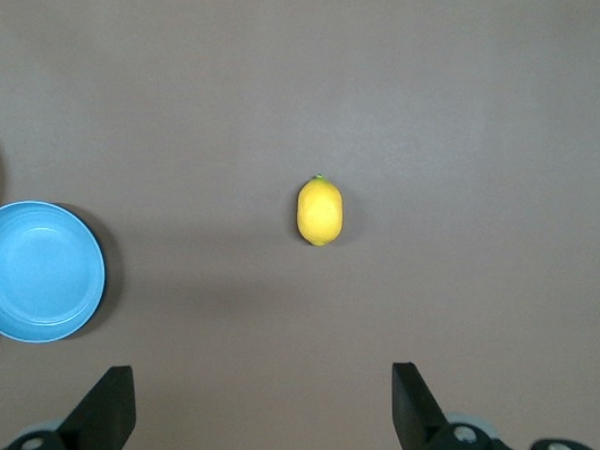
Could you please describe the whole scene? A yellow lemon sits near the middle of a plain greyish surface, with a blue plate partly cut off at the left edge. Two black gripper fingers reach in from the bottom of the view. The rest of the surface is mostly bare, with a few soft shadows.
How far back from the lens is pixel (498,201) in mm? 614 mm.
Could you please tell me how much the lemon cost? Sorry, the photo can't tell that.
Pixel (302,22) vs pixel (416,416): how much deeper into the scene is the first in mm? 468 mm.
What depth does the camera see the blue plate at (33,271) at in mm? 617 mm.
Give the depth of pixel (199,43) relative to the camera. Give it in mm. 591 mm.
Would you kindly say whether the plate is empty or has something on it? The visible part is empty.
